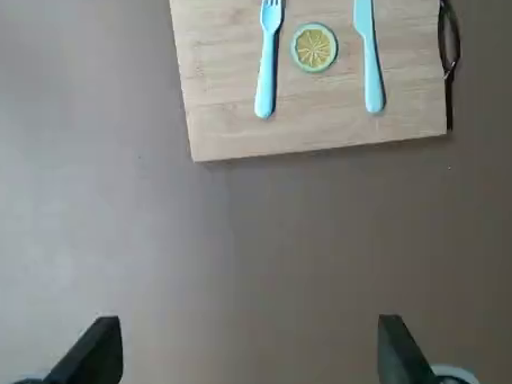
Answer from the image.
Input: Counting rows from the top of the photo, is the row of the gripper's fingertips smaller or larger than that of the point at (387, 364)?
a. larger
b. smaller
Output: b.
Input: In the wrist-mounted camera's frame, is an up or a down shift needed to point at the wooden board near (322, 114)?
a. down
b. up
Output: b.
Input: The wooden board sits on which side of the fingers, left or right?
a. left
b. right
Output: b.
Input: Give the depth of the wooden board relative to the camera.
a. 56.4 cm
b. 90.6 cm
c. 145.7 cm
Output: a.
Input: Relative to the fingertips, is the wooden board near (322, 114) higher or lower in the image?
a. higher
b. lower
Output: a.
